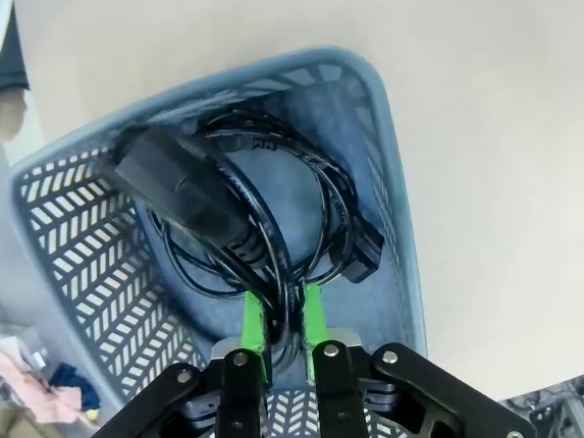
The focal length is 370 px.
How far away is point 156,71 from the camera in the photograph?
267mm

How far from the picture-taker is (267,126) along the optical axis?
25.7 cm

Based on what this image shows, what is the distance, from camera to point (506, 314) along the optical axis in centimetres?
30.2

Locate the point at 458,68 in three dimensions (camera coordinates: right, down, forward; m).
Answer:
(0.121, -0.110, 0.236)

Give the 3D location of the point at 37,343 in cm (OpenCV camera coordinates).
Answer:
(-152.9, 74.5, 175.9)

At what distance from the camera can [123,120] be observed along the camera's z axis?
0.16 meters

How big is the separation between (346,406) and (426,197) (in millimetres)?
223

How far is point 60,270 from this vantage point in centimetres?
21.6

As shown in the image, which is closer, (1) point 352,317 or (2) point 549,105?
(2) point 549,105

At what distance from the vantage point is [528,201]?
26.2 cm

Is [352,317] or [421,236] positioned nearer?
[421,236]

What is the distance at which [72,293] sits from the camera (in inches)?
8.73

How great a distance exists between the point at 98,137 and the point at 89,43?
0.15 meters

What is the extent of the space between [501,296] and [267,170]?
0.24 m

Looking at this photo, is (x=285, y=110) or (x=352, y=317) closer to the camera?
(x=285, y=110)

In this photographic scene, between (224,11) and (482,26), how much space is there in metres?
0.19

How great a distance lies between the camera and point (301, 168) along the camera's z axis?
278 millimetres

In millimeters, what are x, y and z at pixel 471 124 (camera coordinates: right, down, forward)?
(134, -71, 250)

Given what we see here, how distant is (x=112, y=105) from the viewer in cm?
28.2

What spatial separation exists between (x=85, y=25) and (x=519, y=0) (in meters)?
0.36

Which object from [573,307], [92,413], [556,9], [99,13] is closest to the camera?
[556,9]

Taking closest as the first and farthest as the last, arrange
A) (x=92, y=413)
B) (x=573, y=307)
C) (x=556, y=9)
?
(x=556, y=9)
(x=573, y=307)
(x=92, y=413)

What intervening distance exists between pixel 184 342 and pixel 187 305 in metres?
0.04
